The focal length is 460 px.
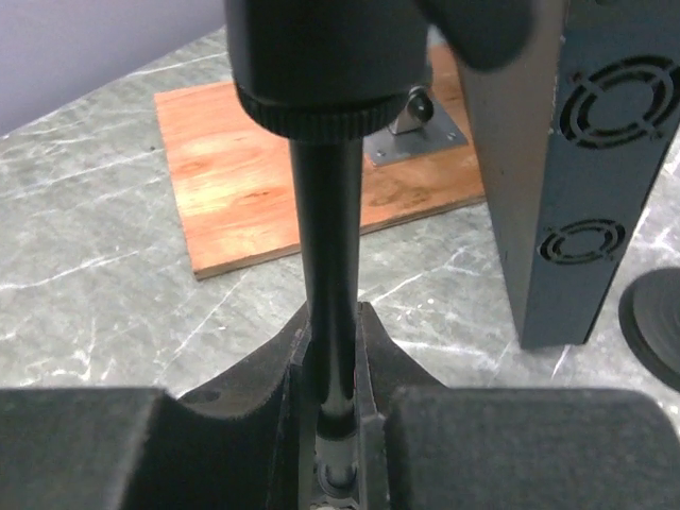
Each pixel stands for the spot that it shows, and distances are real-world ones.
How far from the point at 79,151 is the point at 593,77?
437mm

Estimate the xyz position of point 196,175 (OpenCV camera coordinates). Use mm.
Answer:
(-124, -69, 403)

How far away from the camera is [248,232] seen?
0.372m

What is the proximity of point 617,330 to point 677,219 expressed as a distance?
150mm

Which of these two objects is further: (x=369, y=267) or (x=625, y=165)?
(x=369, y=267)

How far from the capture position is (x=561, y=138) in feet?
0.519

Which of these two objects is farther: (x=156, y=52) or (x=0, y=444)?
(x=156, y=52)

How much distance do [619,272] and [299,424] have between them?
1.236 feet

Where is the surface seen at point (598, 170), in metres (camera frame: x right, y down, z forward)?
(0.098, -0.032, 0.170)

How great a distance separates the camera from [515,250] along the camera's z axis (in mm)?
279

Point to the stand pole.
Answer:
[326,244]

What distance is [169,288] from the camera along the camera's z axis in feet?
1.163

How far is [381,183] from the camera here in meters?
0.407

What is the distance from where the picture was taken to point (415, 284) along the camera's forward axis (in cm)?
36.4

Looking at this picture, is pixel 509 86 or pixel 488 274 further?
pixel 488 274

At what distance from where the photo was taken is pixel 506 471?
30 millimetres

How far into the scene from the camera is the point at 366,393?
0.252 ft

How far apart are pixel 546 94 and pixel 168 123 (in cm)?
37.7
